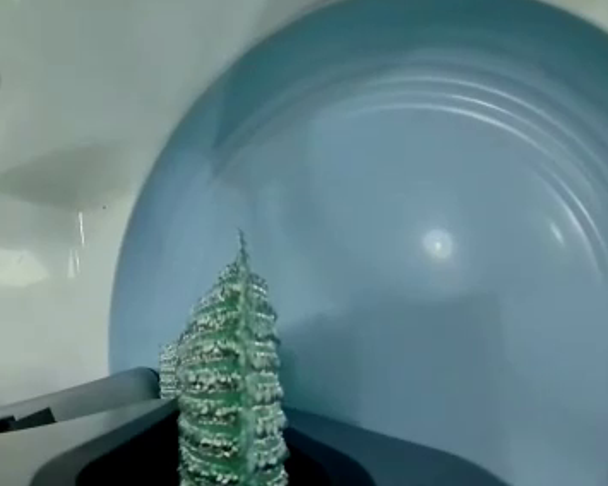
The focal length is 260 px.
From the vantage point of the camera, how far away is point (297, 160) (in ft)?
0.375

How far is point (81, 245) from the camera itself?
0.145 m

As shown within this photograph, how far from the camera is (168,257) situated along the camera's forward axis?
12.3 cm

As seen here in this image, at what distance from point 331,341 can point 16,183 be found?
225mm

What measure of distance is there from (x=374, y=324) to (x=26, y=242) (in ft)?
0.781

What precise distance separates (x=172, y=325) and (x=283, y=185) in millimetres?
92

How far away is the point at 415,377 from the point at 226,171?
0.120m

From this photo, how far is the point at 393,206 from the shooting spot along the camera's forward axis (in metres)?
0.101

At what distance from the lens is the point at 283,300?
11.0cm

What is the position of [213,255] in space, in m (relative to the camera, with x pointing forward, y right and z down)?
(0.123, -0.044, 0.006)

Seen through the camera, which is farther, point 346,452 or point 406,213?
point 406,213

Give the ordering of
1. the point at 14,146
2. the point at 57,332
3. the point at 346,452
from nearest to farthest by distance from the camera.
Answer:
the point at 346,452 → the point at 14,146 → the point at 57,332

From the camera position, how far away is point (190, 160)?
12.0cm

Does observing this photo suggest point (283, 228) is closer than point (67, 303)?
Yes

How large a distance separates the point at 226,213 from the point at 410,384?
10.7 cm

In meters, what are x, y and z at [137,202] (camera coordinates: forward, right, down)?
(0.115, -0.084, -0.023)

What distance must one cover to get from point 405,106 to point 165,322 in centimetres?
15.0

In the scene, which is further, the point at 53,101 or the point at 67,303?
the point at 67,303

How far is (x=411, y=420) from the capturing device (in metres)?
0.087

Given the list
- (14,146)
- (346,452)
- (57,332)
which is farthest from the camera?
(57,332)

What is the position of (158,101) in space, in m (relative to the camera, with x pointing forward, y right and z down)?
(0.109, -0.067, -0.075)

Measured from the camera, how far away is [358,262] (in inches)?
4.06

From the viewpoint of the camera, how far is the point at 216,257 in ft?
0.400
